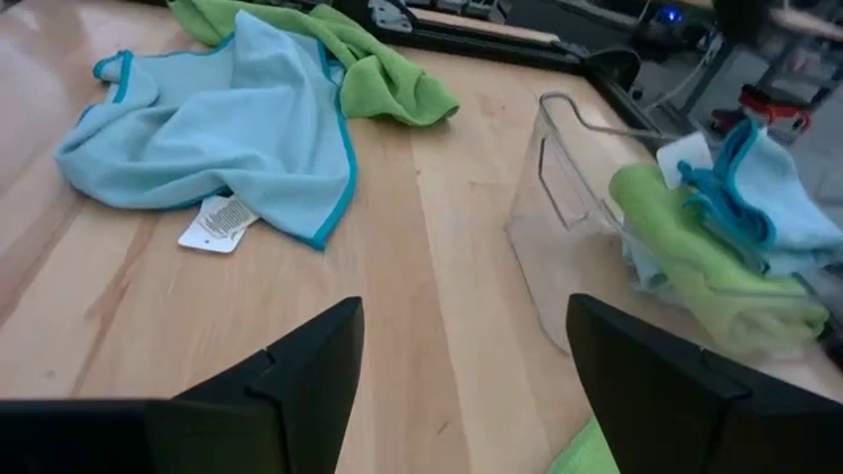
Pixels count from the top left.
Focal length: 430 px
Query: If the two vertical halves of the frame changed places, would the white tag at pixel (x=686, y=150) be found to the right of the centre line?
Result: no
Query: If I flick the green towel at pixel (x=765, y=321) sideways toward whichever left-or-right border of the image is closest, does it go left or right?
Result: right
